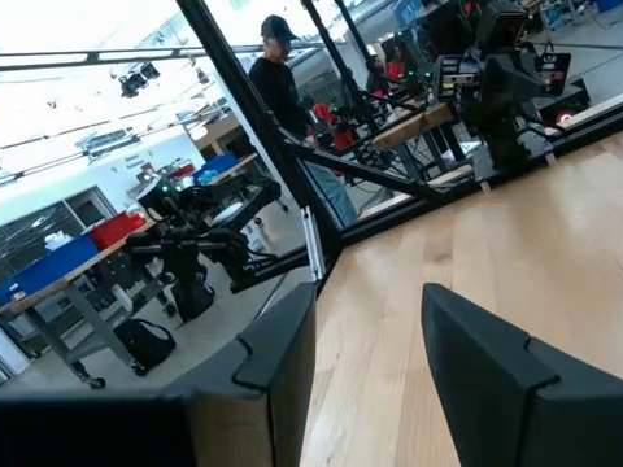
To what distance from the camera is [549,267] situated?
41.8 cm

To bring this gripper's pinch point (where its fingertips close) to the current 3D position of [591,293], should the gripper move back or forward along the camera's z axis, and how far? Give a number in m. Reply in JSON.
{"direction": "forward", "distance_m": 0.246}

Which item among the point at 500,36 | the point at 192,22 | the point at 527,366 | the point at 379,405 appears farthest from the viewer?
the point at 192,22

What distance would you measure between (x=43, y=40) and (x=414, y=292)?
5236 mm

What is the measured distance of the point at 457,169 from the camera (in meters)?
0.875

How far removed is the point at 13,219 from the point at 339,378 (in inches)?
219.57

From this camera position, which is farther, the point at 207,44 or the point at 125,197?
the point at 125,197

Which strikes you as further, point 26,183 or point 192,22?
point 26,183

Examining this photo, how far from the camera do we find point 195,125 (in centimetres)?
574.7

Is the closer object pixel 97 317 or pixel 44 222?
pixel 97 317

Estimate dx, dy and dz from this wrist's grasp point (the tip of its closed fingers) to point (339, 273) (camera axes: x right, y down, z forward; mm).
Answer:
(33, 51, 627)

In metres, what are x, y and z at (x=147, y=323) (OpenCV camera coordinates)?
(-1.363, 0.753, 3.586)

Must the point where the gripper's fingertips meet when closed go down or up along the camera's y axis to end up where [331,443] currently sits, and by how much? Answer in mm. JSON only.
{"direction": "down", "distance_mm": 168}

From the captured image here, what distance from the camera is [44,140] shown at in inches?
204.03

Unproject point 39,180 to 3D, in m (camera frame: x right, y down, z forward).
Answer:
(-3.181, -0.616, 5.089)

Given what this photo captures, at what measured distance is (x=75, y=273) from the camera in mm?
3125

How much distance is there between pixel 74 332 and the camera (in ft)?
11.635

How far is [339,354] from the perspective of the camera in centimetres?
49.6

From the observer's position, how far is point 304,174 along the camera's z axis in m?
0.807

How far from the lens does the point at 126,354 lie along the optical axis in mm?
3414

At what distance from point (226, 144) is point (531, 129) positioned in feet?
16.666

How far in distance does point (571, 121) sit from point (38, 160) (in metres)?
5.763

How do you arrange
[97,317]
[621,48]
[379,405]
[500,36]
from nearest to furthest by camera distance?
[379,405] → [500,36] → [97,317] → [621,48]

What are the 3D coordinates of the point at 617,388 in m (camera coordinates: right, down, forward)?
(0.043, 0.022, 0.057)

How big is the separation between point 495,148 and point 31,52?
5.131 m

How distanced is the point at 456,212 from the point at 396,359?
347 mm

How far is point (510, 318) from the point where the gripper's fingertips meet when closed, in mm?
331
